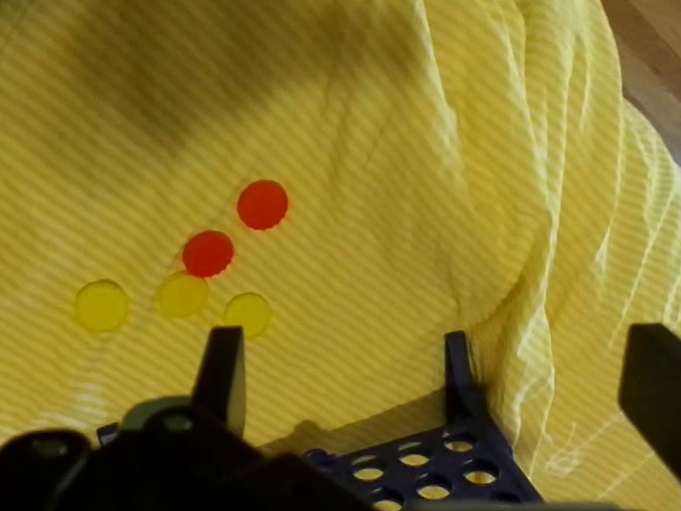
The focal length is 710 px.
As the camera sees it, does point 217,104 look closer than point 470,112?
Yes

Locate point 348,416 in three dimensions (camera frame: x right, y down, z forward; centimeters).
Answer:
(0.5, 12.0, 52.6)

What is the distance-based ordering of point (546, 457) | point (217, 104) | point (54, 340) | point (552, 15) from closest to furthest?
point (217, 104)
point (54, 340)
point (552, 15)
point (546, 457)

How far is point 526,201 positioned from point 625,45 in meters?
1.119

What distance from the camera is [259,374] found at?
0.491 meters

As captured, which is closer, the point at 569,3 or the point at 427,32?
the point at 427,32

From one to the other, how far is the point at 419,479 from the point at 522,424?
0.095 m

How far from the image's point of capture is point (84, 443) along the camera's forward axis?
0.358 ft

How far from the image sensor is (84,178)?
1.297 feet

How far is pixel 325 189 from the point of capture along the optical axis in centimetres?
44.5

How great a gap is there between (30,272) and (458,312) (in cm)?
28.7

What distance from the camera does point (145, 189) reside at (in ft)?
1.340

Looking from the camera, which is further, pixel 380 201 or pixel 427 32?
pixel 380 201

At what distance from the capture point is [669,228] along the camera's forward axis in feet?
1.828

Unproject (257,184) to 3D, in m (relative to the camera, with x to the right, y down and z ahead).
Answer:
(-0.051, -0.043, 0.430)

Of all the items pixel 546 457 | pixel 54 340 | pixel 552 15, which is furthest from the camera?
pixel 546 457

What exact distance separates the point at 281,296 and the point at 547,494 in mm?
291

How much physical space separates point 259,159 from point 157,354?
147 mm

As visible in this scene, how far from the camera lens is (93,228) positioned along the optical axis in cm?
40.8

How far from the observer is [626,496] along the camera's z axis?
61.7 cm

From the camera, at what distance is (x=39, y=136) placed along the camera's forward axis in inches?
14.95

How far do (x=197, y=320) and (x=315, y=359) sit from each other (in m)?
0.091

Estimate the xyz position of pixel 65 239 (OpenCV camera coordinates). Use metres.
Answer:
(-0.161, -0.009, 0.406)
